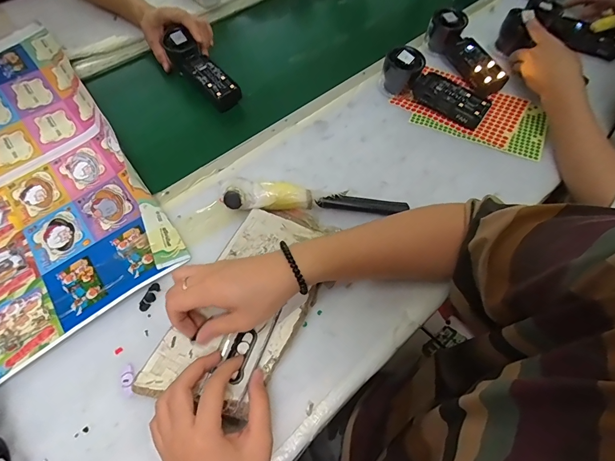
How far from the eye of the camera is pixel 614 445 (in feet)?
0.566

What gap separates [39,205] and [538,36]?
0.739m

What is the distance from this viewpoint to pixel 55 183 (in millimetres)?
484

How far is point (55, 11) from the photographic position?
2.335ft

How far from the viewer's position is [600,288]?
0.680 feet

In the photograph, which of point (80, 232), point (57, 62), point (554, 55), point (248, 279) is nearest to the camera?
point (248, 279)

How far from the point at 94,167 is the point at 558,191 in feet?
2.108

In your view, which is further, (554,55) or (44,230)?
(554,55)

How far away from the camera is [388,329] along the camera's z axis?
36.5 centimetres

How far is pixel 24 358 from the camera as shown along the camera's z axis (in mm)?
346

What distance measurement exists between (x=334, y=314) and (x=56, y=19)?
2.646 ft

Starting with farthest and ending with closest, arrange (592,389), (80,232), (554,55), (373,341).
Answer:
(554,55) → (80,232) → (373,341) → (592,389)

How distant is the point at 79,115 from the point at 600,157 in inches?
29.47

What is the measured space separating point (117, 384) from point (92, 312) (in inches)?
3.23

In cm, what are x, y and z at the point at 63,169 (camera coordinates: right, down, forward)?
(-34.8, -8.7, 49.7)

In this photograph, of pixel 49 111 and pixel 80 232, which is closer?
pixel 80 232

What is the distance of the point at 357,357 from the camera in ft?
1.150

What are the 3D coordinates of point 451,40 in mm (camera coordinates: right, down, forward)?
(235, -308, 565)

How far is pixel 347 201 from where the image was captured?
16.67 inches

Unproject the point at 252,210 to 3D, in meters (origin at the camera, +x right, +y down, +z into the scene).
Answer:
(-0.066, -0.024, 0.416)

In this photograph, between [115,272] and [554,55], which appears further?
[554,55]

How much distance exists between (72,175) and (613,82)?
0.866m

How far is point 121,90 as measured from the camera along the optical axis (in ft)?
2.105
